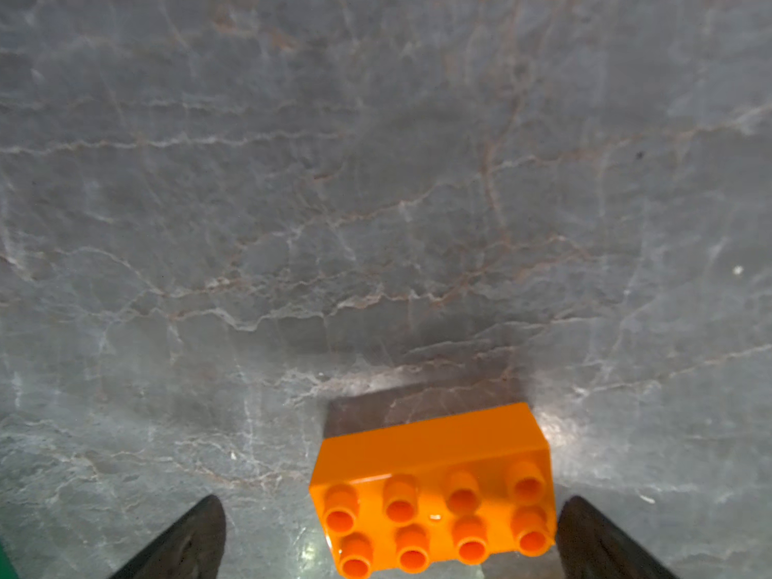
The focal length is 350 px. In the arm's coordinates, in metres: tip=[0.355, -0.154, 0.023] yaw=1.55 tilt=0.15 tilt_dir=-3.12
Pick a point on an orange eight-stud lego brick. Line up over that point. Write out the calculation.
Orange eight-stud lego brick: at (432, 492)
Spot straight below the gripper: (393, 508)
Offset right in the image ≈ 0.011 m
Offset up in the image ≈ 0.009 m
Image right, in the arm's axes = (cos(yaw), sin(yaw)) = (cos(1.55), sin(1.55)) = (0.021, 1.000)
Image up, in the arm's axes = (-sin(yaw), cos(yaw)) = (-1.000, 0.021)
Move = offset right × image right + offset up × image up = 0.011 × (0.021, 1.000) + 0.009 × (-1.000, 0.021) = (-0.009, 0.011) m
New position = tip + move = (0.355, -0.154) + (-0.009, 0.011) = (0.346, -0.143) m
Length of the move = √((-0.009)² + 0.011²) = 0.014 m
Lined up before moving (within 0.02 m)? 0.014 < 0.02, so yes
